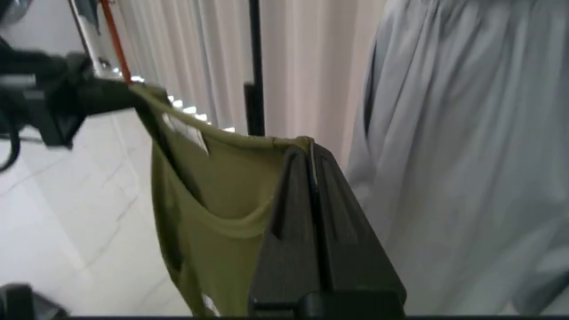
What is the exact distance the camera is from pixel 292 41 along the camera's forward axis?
67.8cm

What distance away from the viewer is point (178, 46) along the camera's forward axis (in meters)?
2.175

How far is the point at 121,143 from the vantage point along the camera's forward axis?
1.984 meters

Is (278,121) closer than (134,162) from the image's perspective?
Yes

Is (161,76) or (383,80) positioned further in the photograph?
(161,76)

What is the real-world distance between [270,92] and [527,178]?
1.894ft

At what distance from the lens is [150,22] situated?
7.709 feet

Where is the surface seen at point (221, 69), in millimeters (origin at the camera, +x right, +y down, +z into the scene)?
(-389, -594, 1891)

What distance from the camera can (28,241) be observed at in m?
1.244

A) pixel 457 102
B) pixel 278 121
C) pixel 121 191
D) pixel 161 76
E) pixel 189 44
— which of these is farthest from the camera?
pixel 161 76

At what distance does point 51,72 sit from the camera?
27.3 centimetres

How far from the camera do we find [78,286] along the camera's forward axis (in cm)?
104.9

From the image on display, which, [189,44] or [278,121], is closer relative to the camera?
[278,121]

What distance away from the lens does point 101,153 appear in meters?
1.872

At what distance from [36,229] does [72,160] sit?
2.060 ft

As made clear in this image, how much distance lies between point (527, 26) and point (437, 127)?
4.50 inches

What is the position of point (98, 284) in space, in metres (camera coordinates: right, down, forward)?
(-0.670, 0.457, 1.050)

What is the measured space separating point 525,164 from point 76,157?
7.190ft

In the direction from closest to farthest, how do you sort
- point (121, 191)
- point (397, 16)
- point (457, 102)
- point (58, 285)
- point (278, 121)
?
point (397, 16) < point (457, 102) < point (278, 121) < point (58, 285) < point (121, 191)

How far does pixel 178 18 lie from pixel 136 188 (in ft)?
4.051

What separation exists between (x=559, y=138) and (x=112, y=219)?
5.052 feet

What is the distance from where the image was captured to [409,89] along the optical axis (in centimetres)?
28.0

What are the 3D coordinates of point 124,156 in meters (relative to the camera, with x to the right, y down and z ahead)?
(-0.998, -0.021, 1.829)
